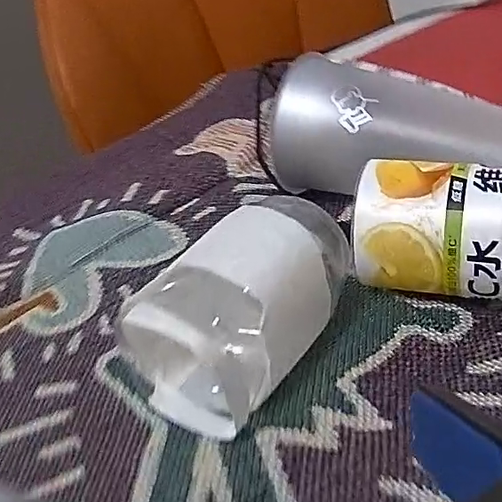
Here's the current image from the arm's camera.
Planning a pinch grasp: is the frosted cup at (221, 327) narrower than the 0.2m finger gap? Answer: yes
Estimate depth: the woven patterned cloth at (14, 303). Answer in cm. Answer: It's 39.6cm away.
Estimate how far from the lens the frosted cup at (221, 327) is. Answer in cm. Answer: Its depth is about 24.8cm.
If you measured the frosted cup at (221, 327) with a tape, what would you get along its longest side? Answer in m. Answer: Somewhere around 0.115m.
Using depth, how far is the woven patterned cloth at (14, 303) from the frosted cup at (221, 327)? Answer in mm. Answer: Looks like 193mm.
